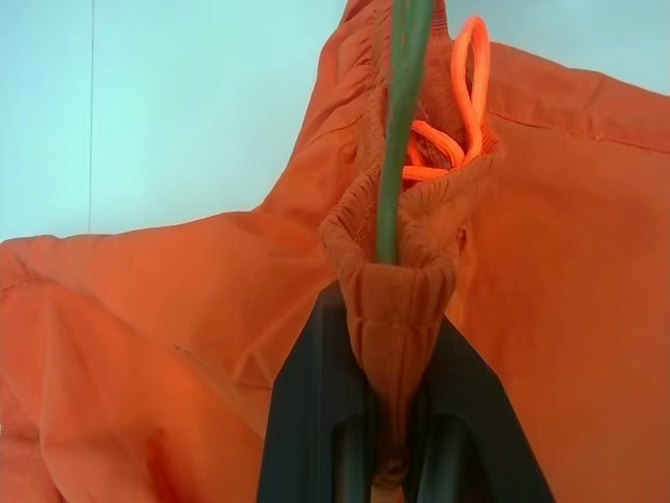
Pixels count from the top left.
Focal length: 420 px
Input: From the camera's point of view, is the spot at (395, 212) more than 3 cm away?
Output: Yes
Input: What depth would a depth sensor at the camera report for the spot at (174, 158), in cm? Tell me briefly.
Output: Around 27.3 cm.
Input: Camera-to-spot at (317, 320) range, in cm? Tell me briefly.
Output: 6.9 cm, roughly.
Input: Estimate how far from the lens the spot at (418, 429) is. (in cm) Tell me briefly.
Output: Looks like 6.2 cm.
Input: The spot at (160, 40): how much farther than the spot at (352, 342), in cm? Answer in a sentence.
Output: It's 25.5 cm deeper.
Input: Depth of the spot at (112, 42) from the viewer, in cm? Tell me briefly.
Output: Roughly 33.6 cm from the viewpoint.
